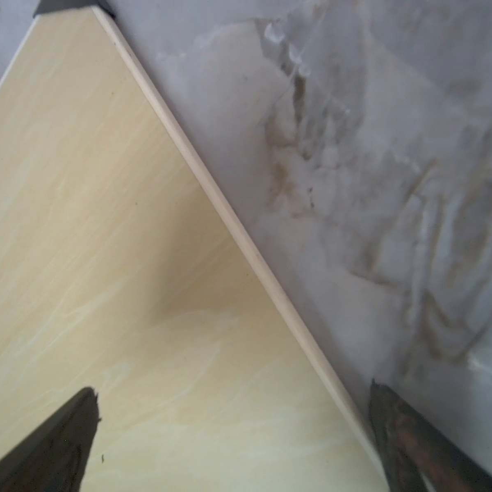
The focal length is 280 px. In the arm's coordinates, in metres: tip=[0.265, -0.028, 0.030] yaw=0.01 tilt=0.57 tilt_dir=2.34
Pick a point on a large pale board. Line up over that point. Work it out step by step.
Large pale board: pixel (74, 275)
Spot straight below the gripper: (251, 378)
Error right in the picture ≈ -0.099 m
Error up in the picture ≈ 0.031 m
Picture right, in the arm's axes = (cos(yaw), sin(yaw)) = (cos(0.01), sin(0.01)) = (1.000, 0.010)
Picture up, in the arm's axes = (-sin(yaw), cos(yaw)) = (-0.010, 1.000)
Move = error right * picture right + error up * picture up = -0.099 * (1.000, 0.010) + 0.031 * (-0.010, 1.000) = (-0.099, 0.030) m
Target = tip + move = (0.265, -0.028) + (-0.099, 0.030) = (0.166, 0.002) m
Length of the move = sqrt((-0.099)^2 + 0.030^2) = 0.103 m
Lined up before moving (within 0.02 m)? 0.103 >= 0.02, so no
